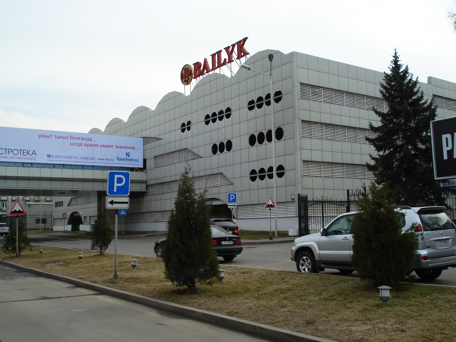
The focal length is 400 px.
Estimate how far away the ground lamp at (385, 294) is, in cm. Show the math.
Edge pixels: (383, 285), (386, 306)
True size ~ 34.9 cm
Size in pixels = sqrt((386 - 383)**2 + (306 - 285)**2) = 21 px
Depth = focal length * true size / size in pixels = 400 * 34.9 / 21 = 664.8 cm
